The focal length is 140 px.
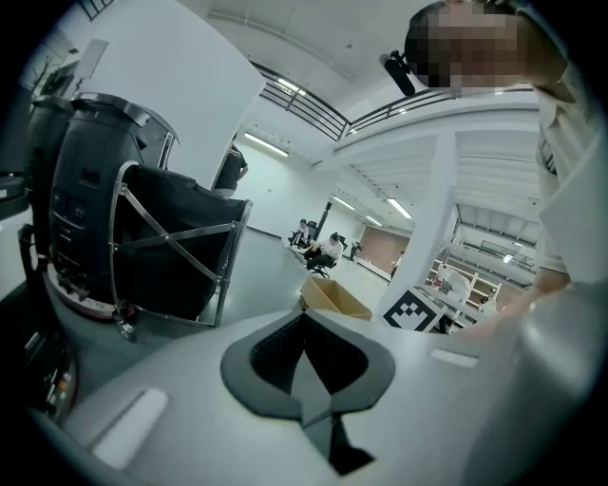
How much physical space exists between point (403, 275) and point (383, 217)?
15.584ft

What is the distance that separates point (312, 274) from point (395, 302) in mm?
2766

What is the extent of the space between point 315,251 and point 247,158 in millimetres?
3059

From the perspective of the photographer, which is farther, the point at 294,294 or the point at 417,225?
the point at 294,294

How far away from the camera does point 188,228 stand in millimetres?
408

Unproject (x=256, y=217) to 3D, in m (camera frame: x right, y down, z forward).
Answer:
(-1.337, -0.653, 3.955)

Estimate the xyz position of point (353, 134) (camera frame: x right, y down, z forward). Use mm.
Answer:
(979, -2088, 2348)

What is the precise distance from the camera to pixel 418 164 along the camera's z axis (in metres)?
1.991

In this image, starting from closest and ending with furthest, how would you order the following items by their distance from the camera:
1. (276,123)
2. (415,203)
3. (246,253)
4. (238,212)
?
1. (238,212)
2. (246,253)
3. (276,123)
4. (415,203)

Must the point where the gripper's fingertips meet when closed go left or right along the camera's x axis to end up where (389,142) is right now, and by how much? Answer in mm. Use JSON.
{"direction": "right", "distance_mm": 1231}

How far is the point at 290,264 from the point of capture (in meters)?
2.618

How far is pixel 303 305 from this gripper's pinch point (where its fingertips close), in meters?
1.453

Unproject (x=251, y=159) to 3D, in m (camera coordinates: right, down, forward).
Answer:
(-1.425, -2.197, 3.467)

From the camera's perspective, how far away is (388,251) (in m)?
5.009

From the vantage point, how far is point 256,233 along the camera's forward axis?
12.567ft

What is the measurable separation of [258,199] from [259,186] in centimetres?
37.2

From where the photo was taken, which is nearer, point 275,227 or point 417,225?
point 417,225

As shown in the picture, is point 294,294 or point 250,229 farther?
point 250,229

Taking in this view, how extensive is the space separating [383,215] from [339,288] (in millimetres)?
4652

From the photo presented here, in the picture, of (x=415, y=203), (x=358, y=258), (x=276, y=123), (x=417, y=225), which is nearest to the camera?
(x=417, y=225)

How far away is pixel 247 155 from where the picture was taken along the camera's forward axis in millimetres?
3388

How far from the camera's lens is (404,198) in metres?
3.534

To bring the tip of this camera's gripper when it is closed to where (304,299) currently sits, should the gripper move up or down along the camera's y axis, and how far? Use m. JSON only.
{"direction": "down", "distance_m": 0.545}

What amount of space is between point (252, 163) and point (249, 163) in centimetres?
7.7

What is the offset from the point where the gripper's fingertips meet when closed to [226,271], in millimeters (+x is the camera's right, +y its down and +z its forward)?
(-299, 61, 387)

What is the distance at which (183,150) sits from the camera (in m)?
0.839

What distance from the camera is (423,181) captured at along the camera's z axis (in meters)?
2.341
